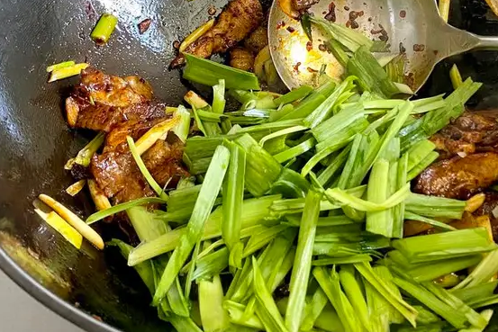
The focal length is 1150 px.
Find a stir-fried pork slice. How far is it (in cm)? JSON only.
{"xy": [109, 101], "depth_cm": 60.7}
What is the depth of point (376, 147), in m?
0.599
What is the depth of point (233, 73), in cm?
65.6
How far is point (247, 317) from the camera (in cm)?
52.9
